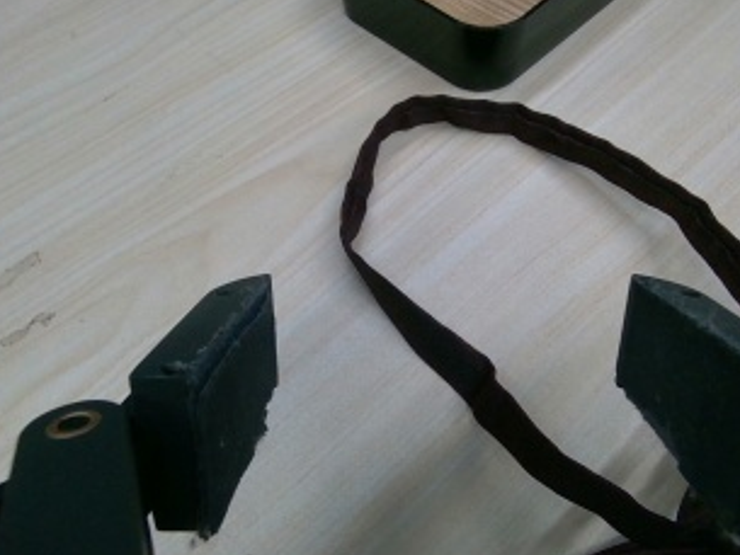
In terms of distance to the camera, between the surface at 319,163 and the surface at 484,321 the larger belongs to the surface at 319,163.
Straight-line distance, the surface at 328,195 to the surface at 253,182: 1.2 in.
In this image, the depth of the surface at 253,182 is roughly 8.0 in.
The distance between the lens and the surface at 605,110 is 8.0 in.
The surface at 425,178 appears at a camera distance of 7.7 in.
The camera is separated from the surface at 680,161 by 7.4 in.
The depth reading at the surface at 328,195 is 7.7 in.
